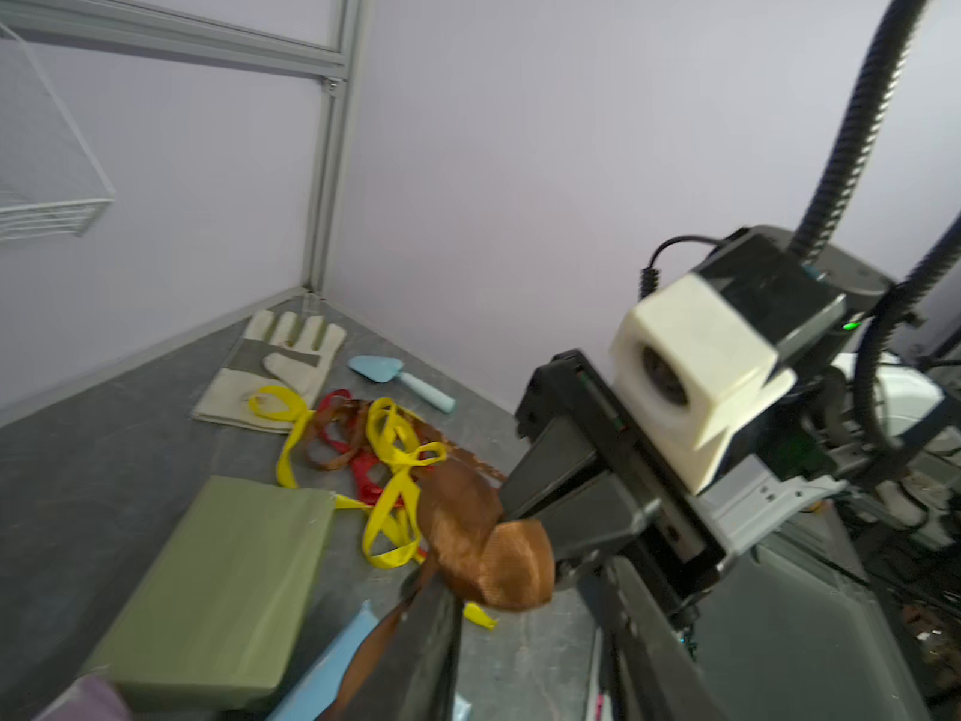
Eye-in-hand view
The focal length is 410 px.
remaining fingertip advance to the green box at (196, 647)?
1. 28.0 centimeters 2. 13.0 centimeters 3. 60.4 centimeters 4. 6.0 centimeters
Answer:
2
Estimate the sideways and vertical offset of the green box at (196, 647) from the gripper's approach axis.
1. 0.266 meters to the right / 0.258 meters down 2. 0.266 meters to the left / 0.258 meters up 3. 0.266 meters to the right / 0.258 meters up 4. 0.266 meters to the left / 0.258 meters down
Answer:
4
